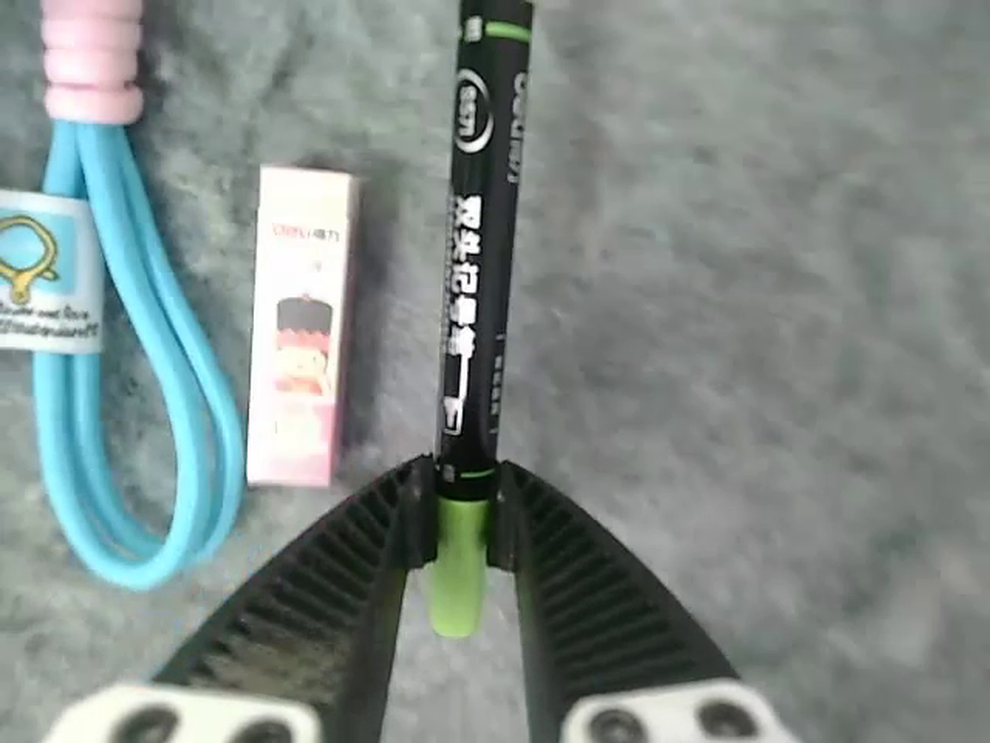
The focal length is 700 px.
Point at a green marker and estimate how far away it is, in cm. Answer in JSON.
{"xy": [497, 27], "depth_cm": 10.4}
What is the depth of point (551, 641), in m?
0.090
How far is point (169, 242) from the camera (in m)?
0.136
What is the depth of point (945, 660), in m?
0.163
